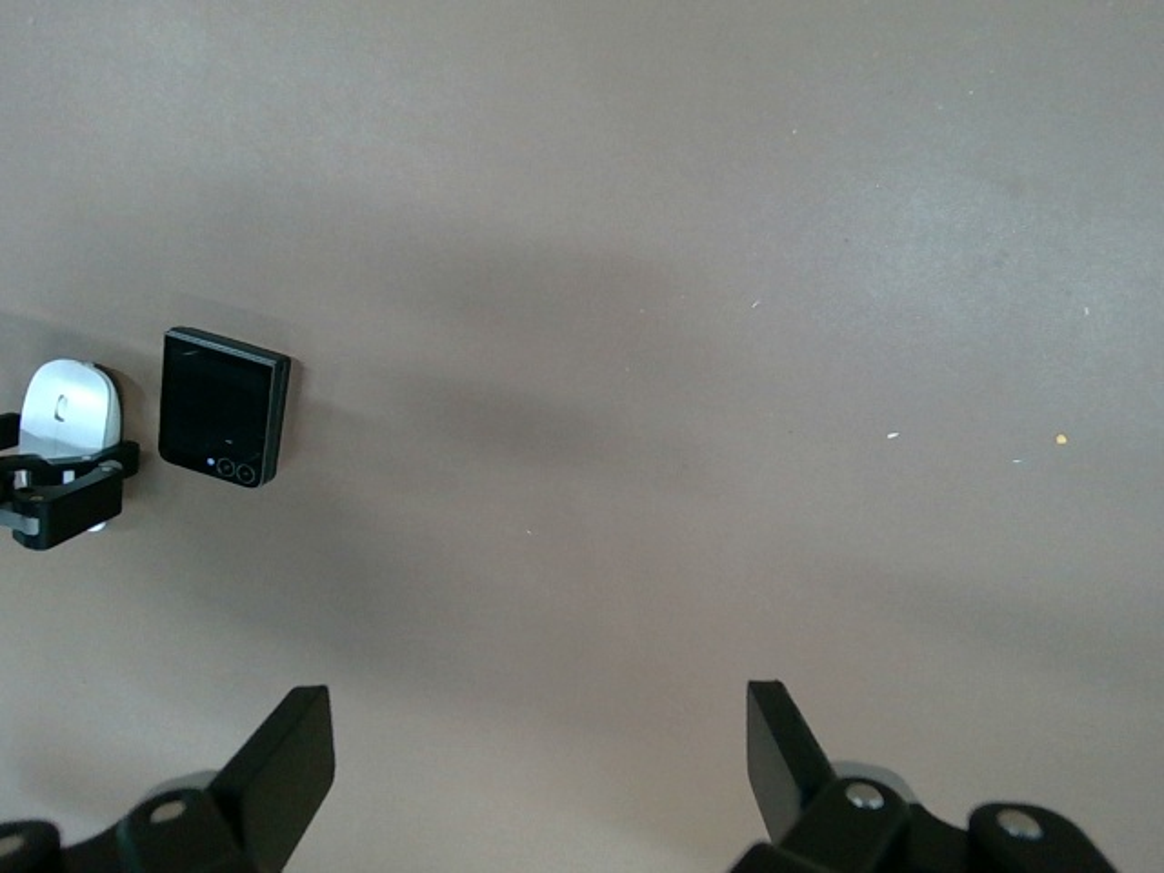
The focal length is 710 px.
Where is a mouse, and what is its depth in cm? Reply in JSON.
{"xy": [70, 410], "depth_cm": 42.6}
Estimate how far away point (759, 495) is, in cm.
38.5
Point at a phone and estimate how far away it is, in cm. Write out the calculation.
Location: (222, 404)
Opposite edges: (211, 475), (229, 338)
Size in pixels = sqrt((229 - 211)**2 + (475 - 338)**2) = 138 px
True size ~ 8.5 cm
Distance = focal length * true size / size in pixels = 710 * 8.5 / 138 = 43.7 cm
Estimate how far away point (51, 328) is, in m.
0.44
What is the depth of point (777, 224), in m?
0.35
